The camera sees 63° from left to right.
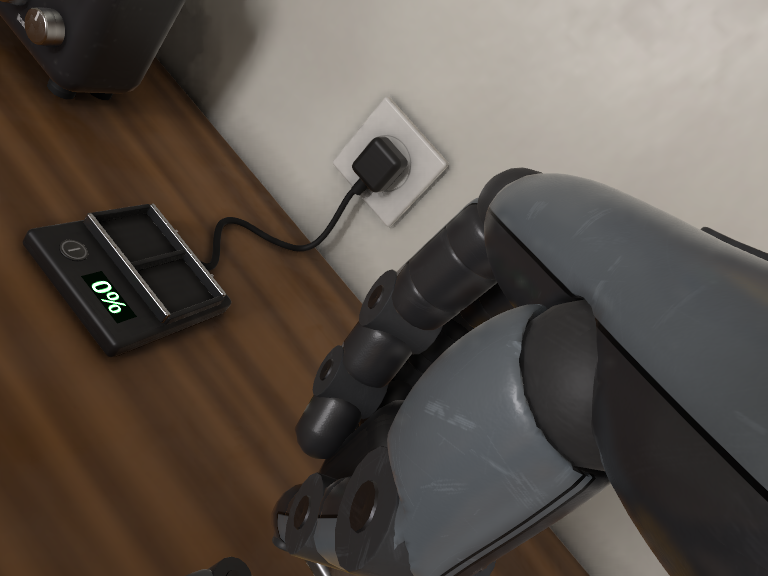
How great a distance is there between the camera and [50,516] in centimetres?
31.6

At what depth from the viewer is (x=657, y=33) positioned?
17.82 inches

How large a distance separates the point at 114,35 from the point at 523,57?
323 mm

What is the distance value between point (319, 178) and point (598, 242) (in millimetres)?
539

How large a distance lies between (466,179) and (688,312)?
0.485 m

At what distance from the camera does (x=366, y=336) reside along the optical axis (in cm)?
16.5

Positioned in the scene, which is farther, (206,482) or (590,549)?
(590,549)

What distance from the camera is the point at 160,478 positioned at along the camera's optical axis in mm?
366

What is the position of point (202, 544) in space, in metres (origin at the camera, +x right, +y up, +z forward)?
(-0.104, -0.147, 0.357)

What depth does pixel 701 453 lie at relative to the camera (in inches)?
2.43

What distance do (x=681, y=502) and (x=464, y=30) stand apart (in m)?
0.510

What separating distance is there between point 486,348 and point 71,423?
0.332m

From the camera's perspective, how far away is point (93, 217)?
1.400 feet

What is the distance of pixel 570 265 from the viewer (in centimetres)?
9.4

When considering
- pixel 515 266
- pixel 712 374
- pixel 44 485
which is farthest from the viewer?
pixel 44 485

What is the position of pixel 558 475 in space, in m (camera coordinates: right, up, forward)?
(0.024, -0.026, 0.086)

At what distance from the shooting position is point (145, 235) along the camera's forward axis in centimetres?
46.2

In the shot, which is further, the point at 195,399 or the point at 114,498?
the point at 195,399

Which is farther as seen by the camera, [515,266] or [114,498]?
[114,498]

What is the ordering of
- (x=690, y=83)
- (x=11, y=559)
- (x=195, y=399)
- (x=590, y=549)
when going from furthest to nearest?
(x=590, y=549) → (x=690, y=83) → (x=195, y=399) → (x=11, y=559)

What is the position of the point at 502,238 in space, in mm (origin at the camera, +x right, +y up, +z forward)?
(22, 9, 115)

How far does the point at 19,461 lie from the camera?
12.70 inches

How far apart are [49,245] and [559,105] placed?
0.385 m
